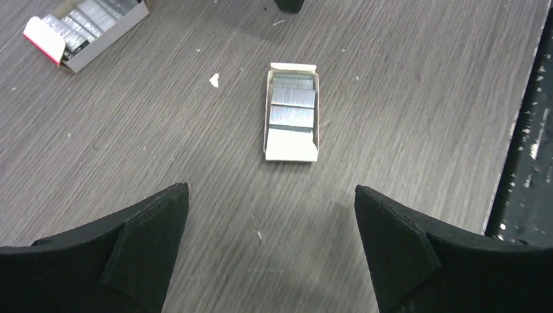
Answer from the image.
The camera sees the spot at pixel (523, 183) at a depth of 17.2 centimetres.
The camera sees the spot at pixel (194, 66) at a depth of 19.1 centimetres.
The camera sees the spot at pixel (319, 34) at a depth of 20.2 centimetres.
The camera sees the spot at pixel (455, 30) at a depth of 20.7 centimetres.
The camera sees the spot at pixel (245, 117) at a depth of 18.1 centimetres.
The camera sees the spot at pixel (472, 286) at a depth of 6.2 centimetres.
